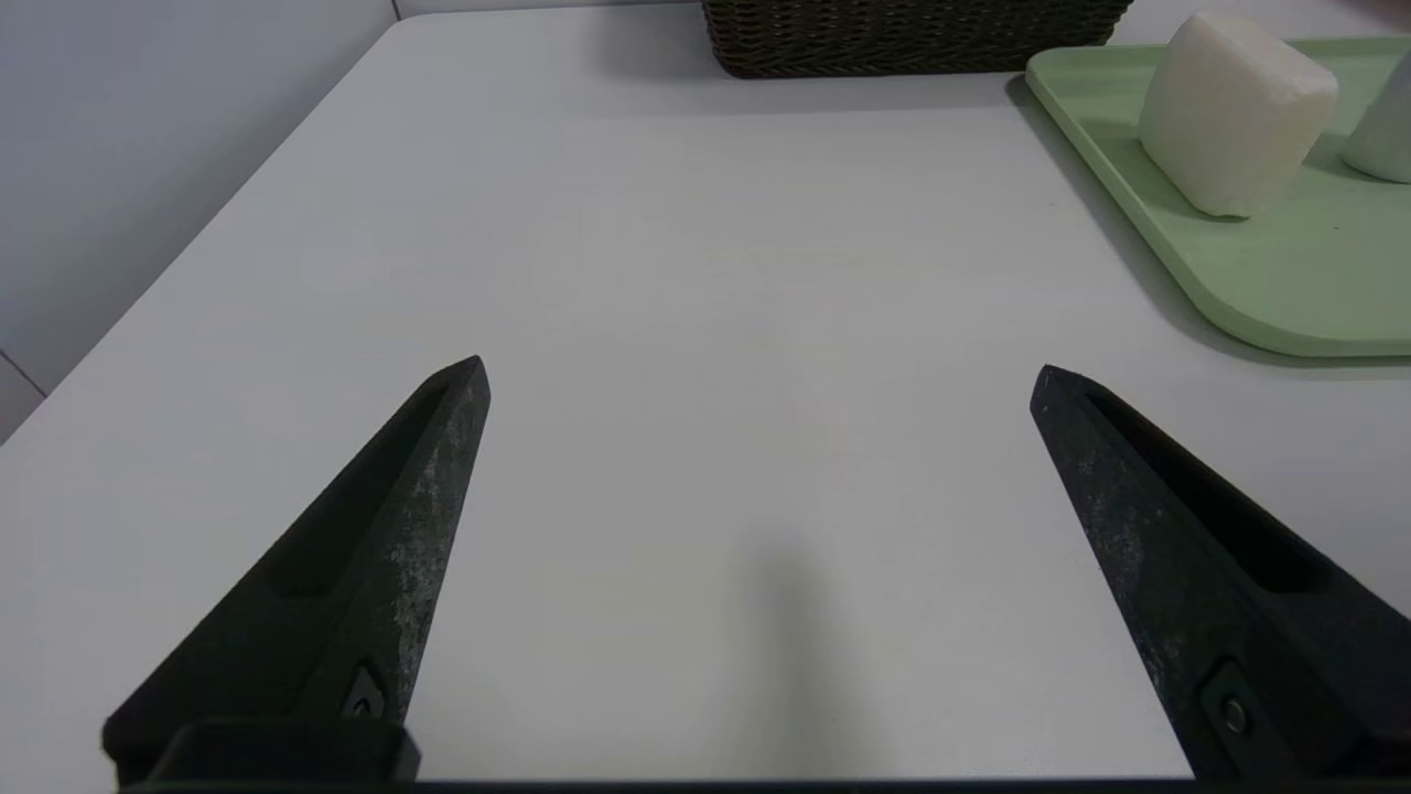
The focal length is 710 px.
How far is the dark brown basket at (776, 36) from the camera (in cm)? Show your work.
Physical size ≈ 23.4 cm
Edges: (711, 38), (1107, 38)
Size in pixels = 1107 − 711 = 396 px
Depth = focal length × physical size / size in pixels = 710 × 23.4 / 396 = 42.0 cm
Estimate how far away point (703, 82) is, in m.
0.430
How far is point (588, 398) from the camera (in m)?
0.243
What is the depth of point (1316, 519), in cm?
19.7
